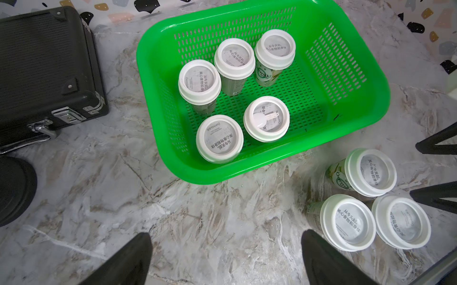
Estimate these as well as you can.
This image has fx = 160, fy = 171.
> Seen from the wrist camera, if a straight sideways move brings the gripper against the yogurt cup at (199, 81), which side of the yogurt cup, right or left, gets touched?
right
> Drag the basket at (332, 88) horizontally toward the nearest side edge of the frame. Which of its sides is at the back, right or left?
left
